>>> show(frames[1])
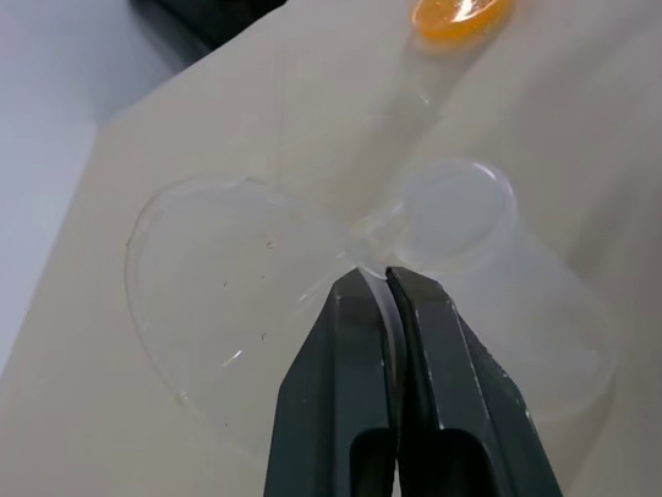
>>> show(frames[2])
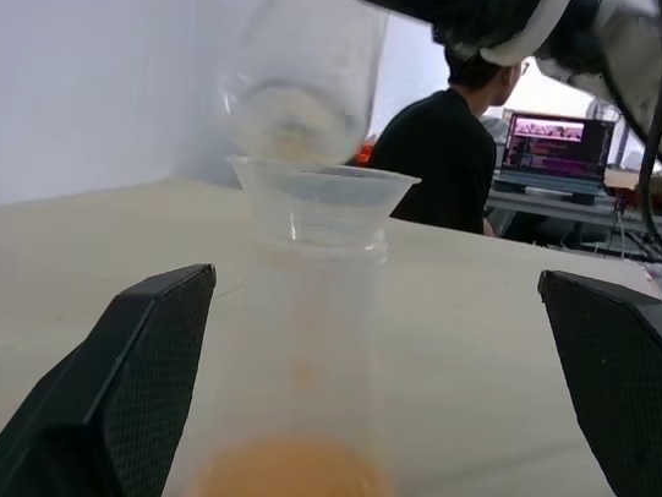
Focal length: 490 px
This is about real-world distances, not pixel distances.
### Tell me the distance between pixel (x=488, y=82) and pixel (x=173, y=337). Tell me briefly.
Around 42.1 in.

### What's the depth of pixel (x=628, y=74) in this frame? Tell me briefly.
Around 9.6 in.

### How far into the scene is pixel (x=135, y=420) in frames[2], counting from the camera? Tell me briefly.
It's about 2.5 in away.

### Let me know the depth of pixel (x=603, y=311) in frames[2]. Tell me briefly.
About 3.1 in from the camera.

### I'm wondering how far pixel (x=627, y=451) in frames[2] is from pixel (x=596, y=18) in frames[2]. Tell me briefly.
9.1 in or so.

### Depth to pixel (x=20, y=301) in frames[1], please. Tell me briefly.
About 22.9 in from the camera.

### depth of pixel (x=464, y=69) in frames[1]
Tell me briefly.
15.0 in from the camera.

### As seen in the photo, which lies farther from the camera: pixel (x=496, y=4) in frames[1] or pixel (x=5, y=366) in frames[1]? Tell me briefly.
Pixel (x=5, y=366) in frames[1] is further away.

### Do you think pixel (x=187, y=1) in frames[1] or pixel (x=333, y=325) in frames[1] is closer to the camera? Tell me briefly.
Pixel (x=333, y=325) in frames[1], by the look of it.

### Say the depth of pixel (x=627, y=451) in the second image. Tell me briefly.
Its depth is about 2.7 in.

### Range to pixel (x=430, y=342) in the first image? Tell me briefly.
It's 2.7 in away.

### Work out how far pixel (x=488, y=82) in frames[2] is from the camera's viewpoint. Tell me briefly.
About 40.0 in.

